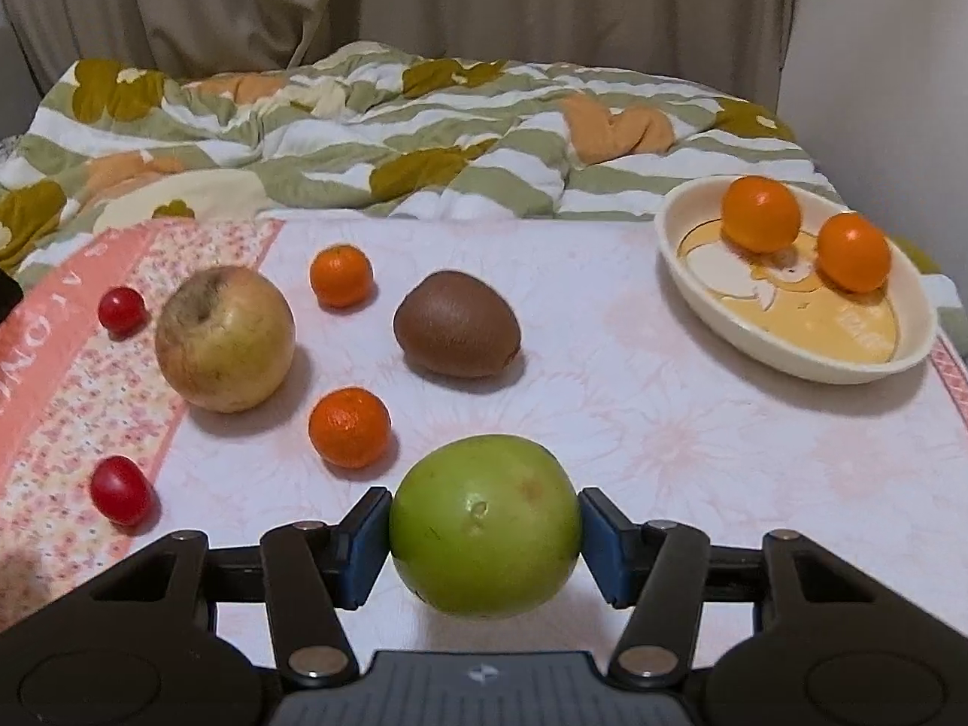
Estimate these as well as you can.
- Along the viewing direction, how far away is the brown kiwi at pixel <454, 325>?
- I'd say 26.3 cm.
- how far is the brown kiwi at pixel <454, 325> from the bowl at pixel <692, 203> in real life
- Best guess: 20.8 cm.
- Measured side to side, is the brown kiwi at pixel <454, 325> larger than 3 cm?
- Yes.
